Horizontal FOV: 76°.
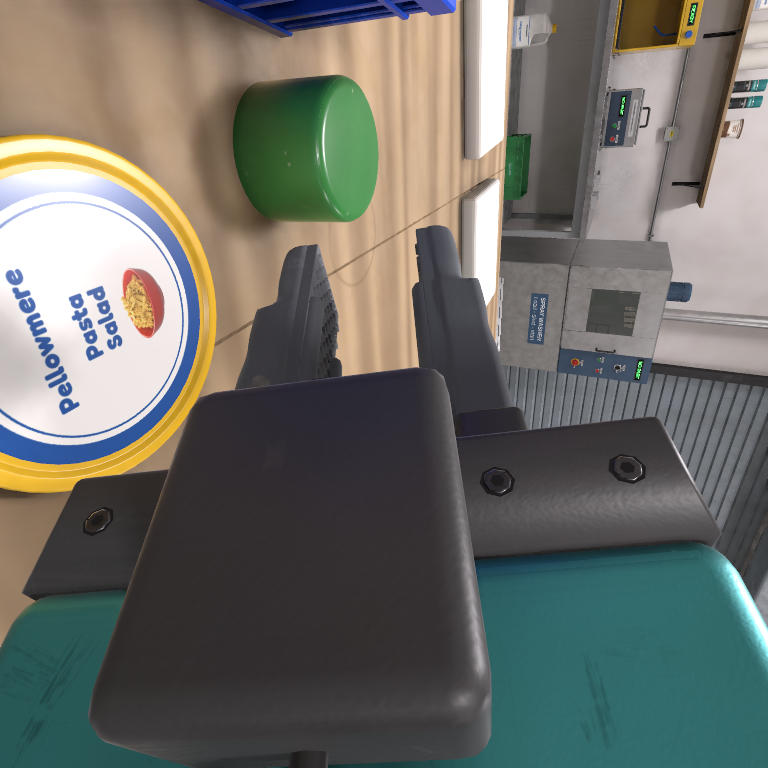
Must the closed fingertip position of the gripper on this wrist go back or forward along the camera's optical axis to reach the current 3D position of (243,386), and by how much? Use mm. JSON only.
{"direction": "back", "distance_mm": 49}

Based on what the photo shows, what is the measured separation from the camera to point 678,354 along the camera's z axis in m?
4.085

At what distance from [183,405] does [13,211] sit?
9.2 cm

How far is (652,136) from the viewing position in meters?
3.459

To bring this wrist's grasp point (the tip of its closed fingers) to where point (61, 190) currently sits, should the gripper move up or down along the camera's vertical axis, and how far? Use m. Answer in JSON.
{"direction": "up", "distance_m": 0.025}

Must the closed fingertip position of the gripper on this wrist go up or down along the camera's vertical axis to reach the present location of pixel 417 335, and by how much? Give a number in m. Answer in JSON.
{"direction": "down", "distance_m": 0.023}

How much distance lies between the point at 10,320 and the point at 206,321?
7.8cm

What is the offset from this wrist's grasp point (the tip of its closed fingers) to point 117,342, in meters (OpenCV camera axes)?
(-0.093, 0.020, 0.021)

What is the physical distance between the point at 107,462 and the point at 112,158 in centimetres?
10.6

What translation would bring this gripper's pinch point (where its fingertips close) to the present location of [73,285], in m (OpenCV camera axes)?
(-0.098, 0.003, 0.004)

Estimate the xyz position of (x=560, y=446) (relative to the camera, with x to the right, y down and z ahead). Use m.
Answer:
(0.026, 0.009, 0.072)

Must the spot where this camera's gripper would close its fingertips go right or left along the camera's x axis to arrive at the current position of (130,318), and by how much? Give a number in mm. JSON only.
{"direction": "left", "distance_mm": 90}

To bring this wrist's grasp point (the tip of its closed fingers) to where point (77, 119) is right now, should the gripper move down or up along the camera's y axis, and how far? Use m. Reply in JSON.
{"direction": "up", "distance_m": 0.052}

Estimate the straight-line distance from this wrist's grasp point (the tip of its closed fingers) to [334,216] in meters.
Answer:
0.094

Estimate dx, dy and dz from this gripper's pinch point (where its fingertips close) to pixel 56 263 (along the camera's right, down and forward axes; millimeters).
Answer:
(-99, -3, -2)

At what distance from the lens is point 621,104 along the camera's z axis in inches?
117.82

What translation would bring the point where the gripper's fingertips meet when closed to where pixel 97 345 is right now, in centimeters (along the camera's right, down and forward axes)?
(-9.6, 2.1, 1.5)

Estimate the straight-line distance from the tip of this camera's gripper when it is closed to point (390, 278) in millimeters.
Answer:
261

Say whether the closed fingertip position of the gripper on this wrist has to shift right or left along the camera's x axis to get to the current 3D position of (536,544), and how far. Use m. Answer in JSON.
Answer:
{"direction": "right", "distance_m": 0.023}

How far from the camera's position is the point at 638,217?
12.238ft
